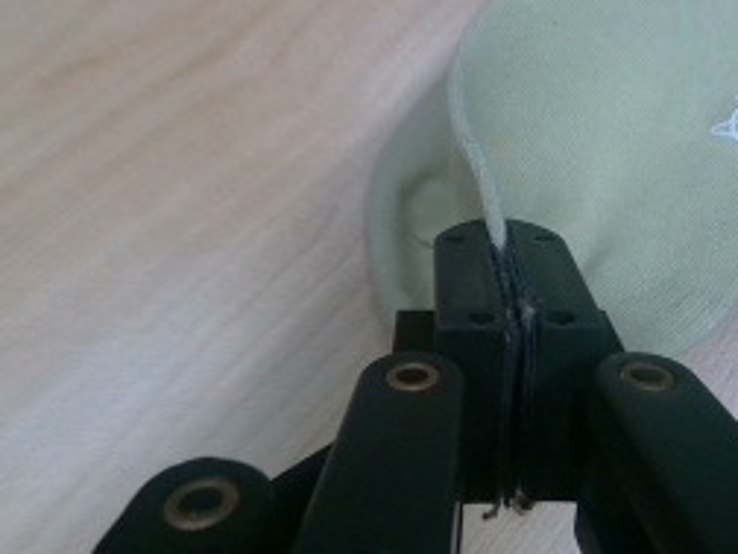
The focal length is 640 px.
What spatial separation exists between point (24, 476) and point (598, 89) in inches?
6.50

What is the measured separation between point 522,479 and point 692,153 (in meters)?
0.078

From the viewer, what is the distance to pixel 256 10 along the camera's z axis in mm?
206

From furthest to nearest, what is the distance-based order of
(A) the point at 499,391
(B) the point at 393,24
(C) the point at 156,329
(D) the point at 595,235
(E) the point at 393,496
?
(B) the point at 393,24 > (C) the point at 156,329 > (D) the point at 595,235 > (A) the point at 499,391 > (E) the point at 393,496

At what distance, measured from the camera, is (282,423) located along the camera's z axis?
6.59 inches

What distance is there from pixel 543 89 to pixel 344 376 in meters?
0.088

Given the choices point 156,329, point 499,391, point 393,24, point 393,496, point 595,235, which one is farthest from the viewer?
point 393,24

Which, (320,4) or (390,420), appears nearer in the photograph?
(390,420)

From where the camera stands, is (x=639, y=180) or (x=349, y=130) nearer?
(x=639, y=180)

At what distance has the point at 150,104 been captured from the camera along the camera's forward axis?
0.198 meters

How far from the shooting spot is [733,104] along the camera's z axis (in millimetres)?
122

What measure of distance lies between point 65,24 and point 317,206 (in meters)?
0.105

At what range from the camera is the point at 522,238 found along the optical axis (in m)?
0.106

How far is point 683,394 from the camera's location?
2.72 inches

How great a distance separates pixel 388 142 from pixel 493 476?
125mm

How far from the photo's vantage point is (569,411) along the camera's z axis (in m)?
0.081

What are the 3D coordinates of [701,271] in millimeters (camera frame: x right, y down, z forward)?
(62, -1, 114)

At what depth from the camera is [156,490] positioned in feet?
0.208

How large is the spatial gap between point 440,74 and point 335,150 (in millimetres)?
41

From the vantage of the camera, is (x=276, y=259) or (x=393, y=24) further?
(x=393, y=24)

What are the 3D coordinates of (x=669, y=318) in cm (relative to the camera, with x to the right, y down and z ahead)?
(5.5, 0.8, 11.2)

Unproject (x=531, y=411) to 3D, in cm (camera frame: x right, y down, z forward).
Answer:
(2.1, 1.7, 8.1)

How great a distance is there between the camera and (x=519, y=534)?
15.4 cm
